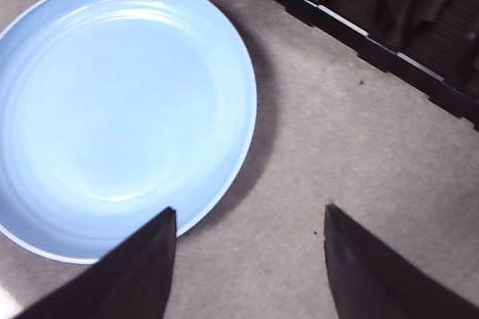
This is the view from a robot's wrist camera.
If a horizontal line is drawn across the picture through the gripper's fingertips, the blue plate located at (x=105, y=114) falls above it.
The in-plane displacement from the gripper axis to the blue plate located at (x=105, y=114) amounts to 100 mm to the left and 47 mm down.
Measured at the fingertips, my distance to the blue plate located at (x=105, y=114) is 227 mm.
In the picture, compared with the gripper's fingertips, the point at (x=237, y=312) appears lower.
